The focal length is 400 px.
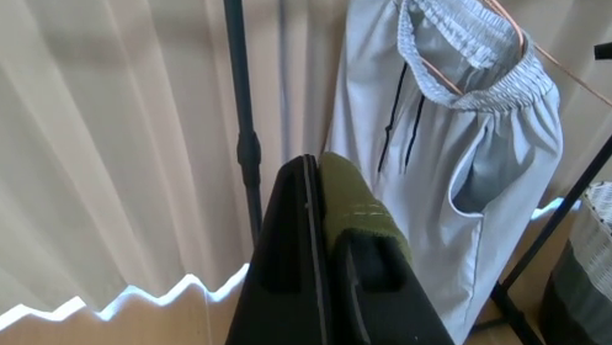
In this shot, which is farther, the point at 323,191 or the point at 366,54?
the point at 366,54

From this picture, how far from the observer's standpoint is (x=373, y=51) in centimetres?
64.1

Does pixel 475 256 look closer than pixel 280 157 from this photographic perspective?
Yes

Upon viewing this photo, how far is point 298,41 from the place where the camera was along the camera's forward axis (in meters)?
0.72

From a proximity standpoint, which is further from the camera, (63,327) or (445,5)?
(63,327)

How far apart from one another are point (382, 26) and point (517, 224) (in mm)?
326

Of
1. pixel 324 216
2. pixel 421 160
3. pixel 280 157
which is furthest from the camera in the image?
pixel 280 157

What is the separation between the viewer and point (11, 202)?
849 millimetres

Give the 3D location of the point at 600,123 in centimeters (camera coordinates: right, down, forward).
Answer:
(84.0, -13.8, 119.2)

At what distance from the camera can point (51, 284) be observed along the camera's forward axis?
1.10m

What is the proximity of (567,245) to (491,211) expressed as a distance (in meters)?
0.78

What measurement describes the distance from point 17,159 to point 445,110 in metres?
0.81

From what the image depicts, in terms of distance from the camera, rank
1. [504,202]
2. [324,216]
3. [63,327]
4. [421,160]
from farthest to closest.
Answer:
[63,327] > [421,160] > [504,202] > [324,216]

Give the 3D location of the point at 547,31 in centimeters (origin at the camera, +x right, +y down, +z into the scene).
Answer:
(52.6, -30.8, 91.4)

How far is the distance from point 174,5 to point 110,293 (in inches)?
37.36

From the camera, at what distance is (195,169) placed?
914mm

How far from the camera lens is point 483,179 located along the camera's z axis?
491 mm

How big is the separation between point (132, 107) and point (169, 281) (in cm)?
65.2

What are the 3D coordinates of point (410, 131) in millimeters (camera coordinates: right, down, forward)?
(153, -61, 605)

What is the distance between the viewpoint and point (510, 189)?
460 millimetres

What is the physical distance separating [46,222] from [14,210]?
7.8 centimetres

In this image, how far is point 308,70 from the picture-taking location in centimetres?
77.3

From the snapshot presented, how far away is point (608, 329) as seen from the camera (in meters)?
0.96
